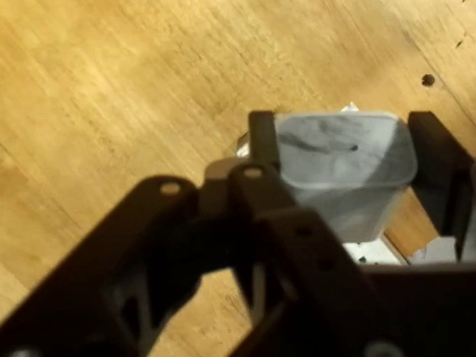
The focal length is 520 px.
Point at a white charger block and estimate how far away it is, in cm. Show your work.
Location: (345, 150)
Edges: (345, 112), (349, 242)
Span in the image = sqrt((349 - 345)^2 + (242 - 112)^2) = 130 px
Physical span: about 4.2 cm
Depth = focal length * physical span / span in the image = 520 * 4.2 / 130 = 16.8 cm
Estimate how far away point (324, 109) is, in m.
0.401
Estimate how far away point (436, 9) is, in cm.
37.7
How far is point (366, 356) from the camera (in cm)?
6.7
